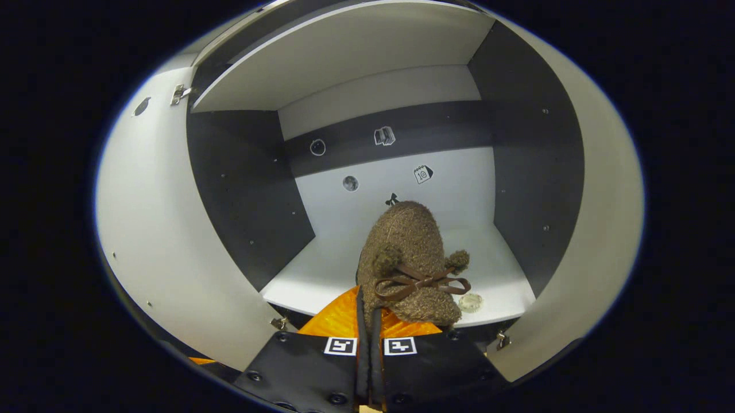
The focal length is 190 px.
From the camera's point of view, which is nearer: the spot at pixel (242, 261) or the spot at pixel (428, 207)?
The spot at pixel (242, 261)
Please give distance of the spot at pixel (471, 261) from the spot at pixel (242, 261).
About 42.6cm
Tell me the distance between the camera and the spot at pixel (471, 261).
About 27.9cm
Q: distance between the spot at pixel (428, 207) and the spot at pixel (241, 159)?
About 44.3cm
Work out how far the spot at pixel (244, 173) is from the camera's viewpoint.
About 31.6cm
Quick one: depth of the spot at pixel (241, 159)?
About 30.6cm
Check the photo: how much farther is the spot at pixel (281, 180) than the spot at pixel (274, 299)?
About 14.7cm
